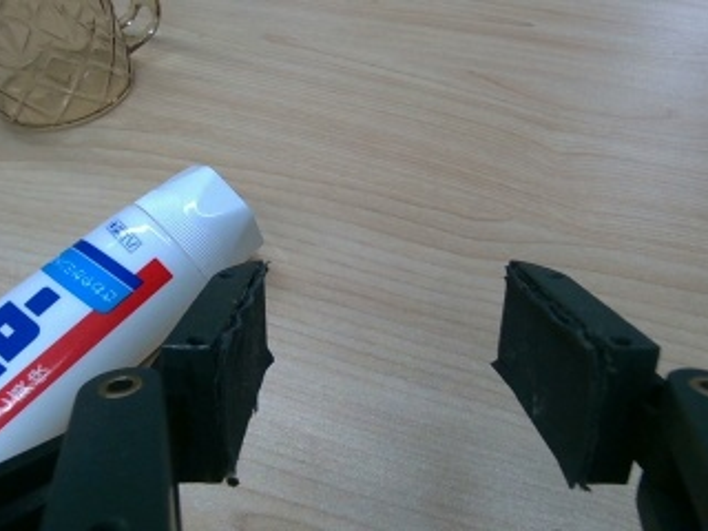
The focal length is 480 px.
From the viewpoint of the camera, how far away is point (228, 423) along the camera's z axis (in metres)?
0.07

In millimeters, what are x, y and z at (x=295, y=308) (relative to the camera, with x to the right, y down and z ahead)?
(-21, 15, 169)

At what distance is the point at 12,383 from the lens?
123mm

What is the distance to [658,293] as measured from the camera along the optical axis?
0.564 feet

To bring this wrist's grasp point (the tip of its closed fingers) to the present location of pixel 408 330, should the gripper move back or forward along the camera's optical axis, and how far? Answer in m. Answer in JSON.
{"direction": "forward", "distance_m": 0.051}

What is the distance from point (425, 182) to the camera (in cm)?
20.3

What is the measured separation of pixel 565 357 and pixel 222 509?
0.10m

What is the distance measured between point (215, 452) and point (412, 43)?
25.1 cm

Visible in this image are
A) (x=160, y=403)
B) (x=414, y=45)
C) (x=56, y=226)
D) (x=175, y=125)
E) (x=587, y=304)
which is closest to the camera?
(x=160, y=403)

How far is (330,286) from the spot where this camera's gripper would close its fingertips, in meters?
0.06

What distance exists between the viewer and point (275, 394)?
151 mm

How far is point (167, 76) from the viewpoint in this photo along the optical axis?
0.25m

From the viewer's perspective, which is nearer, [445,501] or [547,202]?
[445,501]

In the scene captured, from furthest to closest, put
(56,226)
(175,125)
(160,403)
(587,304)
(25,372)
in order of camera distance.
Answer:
(175,125), (56,226), (25,372), (587,304), (160,403)

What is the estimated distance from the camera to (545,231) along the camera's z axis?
0.19 meters

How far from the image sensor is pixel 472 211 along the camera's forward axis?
0.19 metres

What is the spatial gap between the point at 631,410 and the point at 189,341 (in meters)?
0.07

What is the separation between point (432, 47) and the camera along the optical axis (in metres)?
0.26

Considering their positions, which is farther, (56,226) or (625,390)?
(56,226)

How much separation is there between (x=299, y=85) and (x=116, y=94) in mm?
90

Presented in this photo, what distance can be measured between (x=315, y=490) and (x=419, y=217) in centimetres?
10.7

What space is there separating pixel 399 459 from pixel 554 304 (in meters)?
0.08

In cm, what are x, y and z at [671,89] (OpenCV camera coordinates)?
(15.7, -8.7, 23.9)

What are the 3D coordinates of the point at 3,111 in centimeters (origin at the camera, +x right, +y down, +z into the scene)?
(-16.4, -7.2, 22.0)

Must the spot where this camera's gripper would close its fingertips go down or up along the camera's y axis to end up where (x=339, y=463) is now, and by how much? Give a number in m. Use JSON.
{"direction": "down", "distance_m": 0.051}

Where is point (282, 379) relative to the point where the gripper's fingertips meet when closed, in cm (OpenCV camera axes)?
(-3.0, 3.0, 4.1)

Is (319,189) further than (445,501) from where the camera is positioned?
Yes
